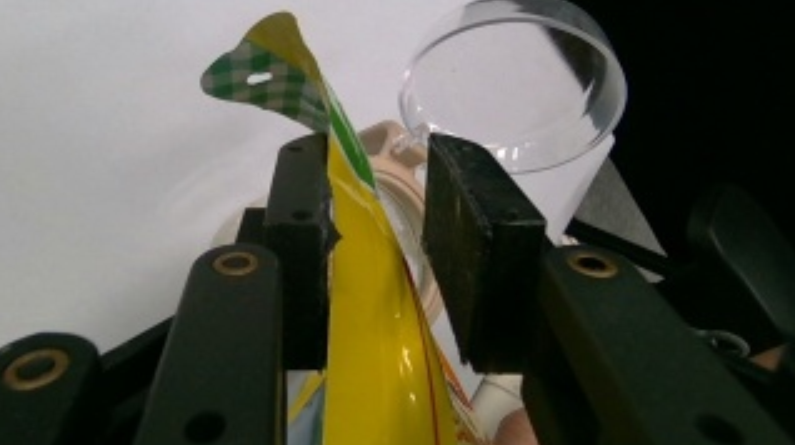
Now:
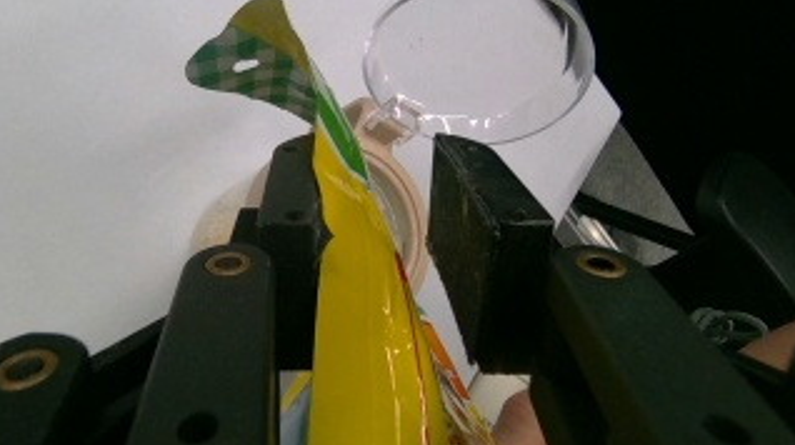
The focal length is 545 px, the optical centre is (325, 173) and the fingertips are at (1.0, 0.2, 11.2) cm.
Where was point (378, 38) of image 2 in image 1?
[415, 72]
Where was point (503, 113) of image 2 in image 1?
[530, 143]
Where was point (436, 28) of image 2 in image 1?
[469, 63]
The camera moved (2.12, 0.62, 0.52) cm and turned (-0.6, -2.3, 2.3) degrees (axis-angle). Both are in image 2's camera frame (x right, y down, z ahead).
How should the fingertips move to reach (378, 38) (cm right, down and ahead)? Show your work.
Same point in image 1: (415, 72)
Lens distortion: small
Corrected for the turn = (415, 72) rotated by (0.6, 2.3, -2.3) degrees = (434, 61)
Parallax in x = 434 - 378 = 56 px
Pixels from centre = 434 - 325 = 109 px
Depth = (focal length * move right - pixels from centre * move ahead) / parallax = (545 * 2.12 - 109 * 0.52) / 56 = (1155.4 - 56.68) / 56 = 1098.72 / 56 = 19.6 cm
Right of the camera = (x - centre x) * depth / focal length = (378 - 325) * 19.6 / 545 = 1.9 cm
Down from the camera = (y - centre y) * depth / focal length = (38 - 173) * 19.6 / 545 = -4.9 cm
From the fingertips = (right, down, depth) - fingertips = (1.9, -4.9, 19.6) - (1.0, 0.2, 11.2) = (0.9, -5.1, 8.4) cm
Between the fingers? no
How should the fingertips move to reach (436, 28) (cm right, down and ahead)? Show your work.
Same point in image 1: (469, 63)
Lens distortion: small
Corrected for the turn = (469, 63) rotated by (0.6, 2.3, -2.3) degrees = (488, 50)
Parallax in x = 488 - 436 = 52 px
Pixels from centre = 488 - 325 = 163 px
Depth = (focal length * move right - pixels from centre * move ahead) / parallax = (545 * 2.12 - 163 * 0.52) / 52 = (1155.4 - 84.76) / 52 = 1070.64 / 52 = 20.6 cm
Right of the camera = (x - centre x) * depth / focal length = (436 - 325) * 20.6 / 545 = 4.2 cm
Down from the camera = (y - centre y) * depth / focal length = (28 - 173) * 20.6 / 545 = -5.5 cm
From the fingertips = (right, down, depth) - fingertips = (4.2, -5.5, 20.6) - (1.0, 0.2, 11.2) = (3.2, -5.7, 9.4) cm
Between the fingers? no
